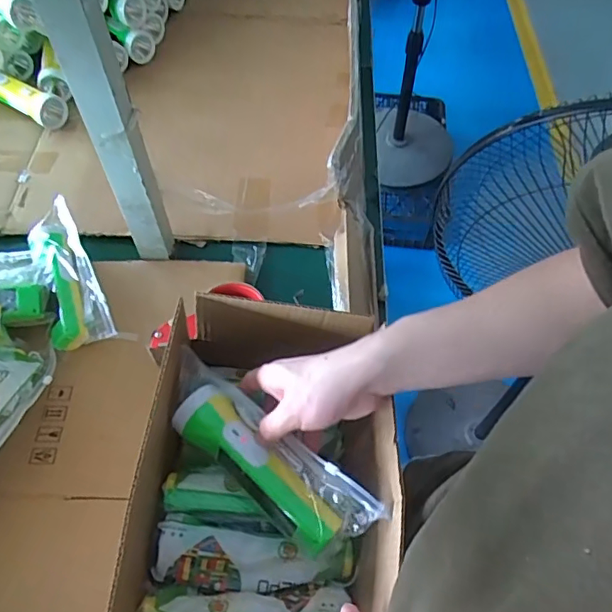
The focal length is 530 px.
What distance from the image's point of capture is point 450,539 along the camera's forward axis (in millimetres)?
288

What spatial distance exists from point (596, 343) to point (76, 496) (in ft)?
1.735

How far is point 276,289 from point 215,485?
1.046 feet

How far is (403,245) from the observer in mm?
1650

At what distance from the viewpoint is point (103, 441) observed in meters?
0.598

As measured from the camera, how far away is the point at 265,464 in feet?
1.440

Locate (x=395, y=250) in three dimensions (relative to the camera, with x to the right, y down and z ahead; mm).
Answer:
(277, -170, 1638)

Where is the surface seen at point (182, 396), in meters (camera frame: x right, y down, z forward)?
(-0.108, 0.080, 0.467)

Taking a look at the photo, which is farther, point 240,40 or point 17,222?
point 240,40

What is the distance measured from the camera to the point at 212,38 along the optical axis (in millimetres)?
995

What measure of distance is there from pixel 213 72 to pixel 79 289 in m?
0.516

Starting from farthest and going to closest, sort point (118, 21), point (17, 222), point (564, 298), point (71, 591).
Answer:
point (118, 21) > point (17, 222) > point (71, 591) > point (564, 298)

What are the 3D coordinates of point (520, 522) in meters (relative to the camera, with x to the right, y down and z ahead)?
(0.094, 0.095, 0.232)

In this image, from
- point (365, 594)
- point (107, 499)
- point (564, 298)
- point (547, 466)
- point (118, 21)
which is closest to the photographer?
point (547, 466)

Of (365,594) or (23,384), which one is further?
(23,384)

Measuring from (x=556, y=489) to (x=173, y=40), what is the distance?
1.030m

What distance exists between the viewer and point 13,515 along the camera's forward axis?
540 millimetres

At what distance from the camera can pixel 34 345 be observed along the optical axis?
0.649 m

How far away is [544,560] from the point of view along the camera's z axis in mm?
212

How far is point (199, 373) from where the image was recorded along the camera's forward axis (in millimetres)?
484

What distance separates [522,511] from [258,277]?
542 millimetres

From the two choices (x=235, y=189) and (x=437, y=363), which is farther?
(x=235, y=189)

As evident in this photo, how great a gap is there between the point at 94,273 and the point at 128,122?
0.653 feet
